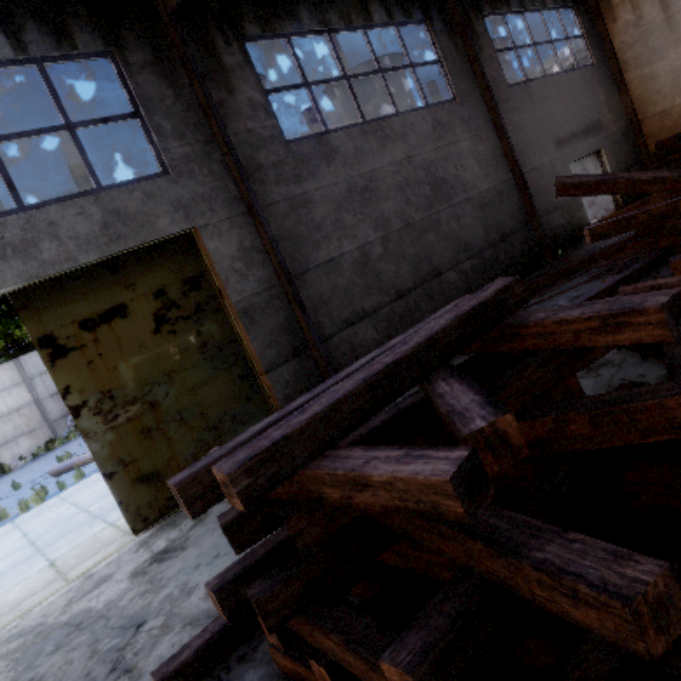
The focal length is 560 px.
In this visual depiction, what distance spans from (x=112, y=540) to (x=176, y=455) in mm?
1698

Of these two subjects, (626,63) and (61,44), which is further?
(626,63)

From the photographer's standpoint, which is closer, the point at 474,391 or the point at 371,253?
the point at 474,391

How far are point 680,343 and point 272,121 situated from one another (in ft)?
27.0

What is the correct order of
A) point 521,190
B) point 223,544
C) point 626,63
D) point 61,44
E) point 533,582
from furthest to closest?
1. point 626,63
2. point 521,190
3. point 61,44
4. point 223,544
5. point 533,582

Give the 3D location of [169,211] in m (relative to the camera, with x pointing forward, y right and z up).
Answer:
(8.92, -2.71, 2.08)

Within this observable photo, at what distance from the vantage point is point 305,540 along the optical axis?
3.36 m

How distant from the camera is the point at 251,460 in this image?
9.97 feet

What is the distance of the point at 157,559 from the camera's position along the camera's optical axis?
7.21 metres

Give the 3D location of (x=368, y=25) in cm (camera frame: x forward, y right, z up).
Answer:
(1211, 64, 706)

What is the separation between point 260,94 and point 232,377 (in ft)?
17.1

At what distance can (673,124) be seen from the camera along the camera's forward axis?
60.0 ft

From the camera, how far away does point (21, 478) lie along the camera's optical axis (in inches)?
716

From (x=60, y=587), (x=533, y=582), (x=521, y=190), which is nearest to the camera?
(x=533, y=582)

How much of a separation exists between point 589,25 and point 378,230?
13244 mm

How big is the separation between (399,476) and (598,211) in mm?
18772

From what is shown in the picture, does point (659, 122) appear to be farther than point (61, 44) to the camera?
Yes

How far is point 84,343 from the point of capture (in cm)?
819

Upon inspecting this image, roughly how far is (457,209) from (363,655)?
1141 centimetres

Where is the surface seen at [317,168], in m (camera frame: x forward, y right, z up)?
(10.75, -0.42, 3.39)

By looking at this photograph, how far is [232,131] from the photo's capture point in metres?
9.74

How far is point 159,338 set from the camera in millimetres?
8831

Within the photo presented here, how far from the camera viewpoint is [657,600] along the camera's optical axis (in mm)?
1910
